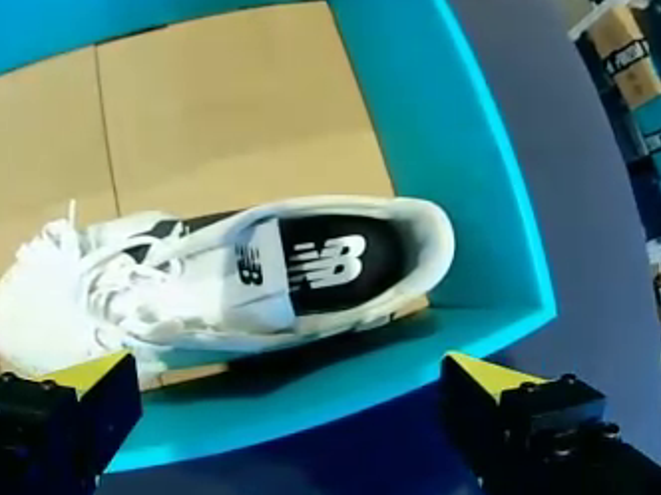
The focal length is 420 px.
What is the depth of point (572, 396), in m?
0.064
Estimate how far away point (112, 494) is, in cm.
24.8
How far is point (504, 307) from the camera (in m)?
0.214
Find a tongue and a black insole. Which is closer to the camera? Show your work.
Tongue: pixel (237, 279), depth ~ 19.1 cm
Black insole: pixel (345, 259), depth ~ 26.3 cm
Comparison: 19.1 < 26.3
Closer: tongue
